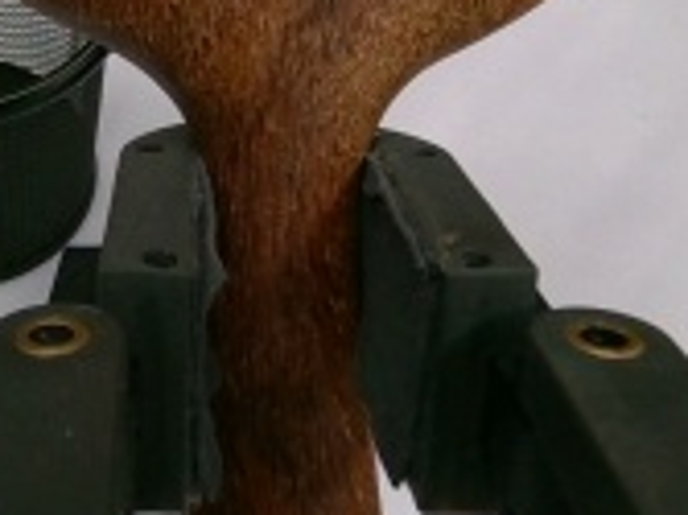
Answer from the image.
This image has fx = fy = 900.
Q: Who's farther from the camera here, the point at <331, 113> or the point at <96, 434>?
A: The point at <331, 113>
Q: Say which is nearer to the lens: the point at <640, 117> or the point at <405, 504>.
A: The point at <405, 504>
Q: Camera-to-point at <471, 257> range?
A: 8.4 cm
Q: What's the camera's distance to the point at <537, 175>?
A: 34.5 cm
Q: distance from camera to the point at <525, 294>?
A: 8.1 cm
